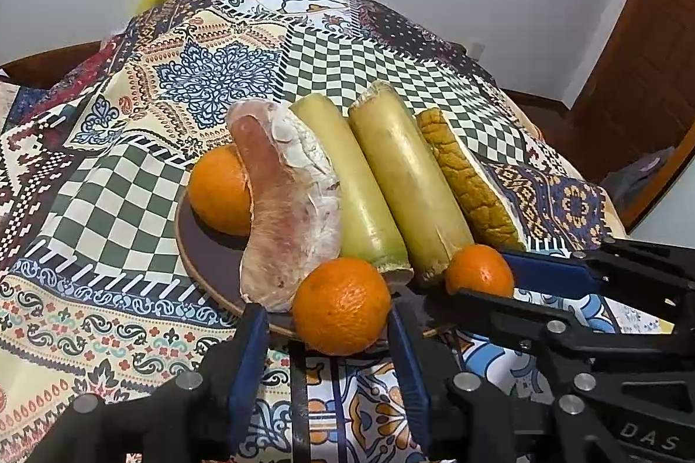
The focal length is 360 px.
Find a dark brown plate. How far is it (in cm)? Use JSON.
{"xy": [210, 255], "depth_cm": 17.5}
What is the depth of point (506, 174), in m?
0.289
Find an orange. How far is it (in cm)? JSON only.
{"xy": [340, 308], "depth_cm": 12.4}
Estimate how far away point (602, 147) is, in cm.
160.0
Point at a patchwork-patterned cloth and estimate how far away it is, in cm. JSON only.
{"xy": [35, 284], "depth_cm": 12.8}
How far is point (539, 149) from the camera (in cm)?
35.8
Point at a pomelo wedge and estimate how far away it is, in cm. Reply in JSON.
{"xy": [295, 184], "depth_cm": 15.0}
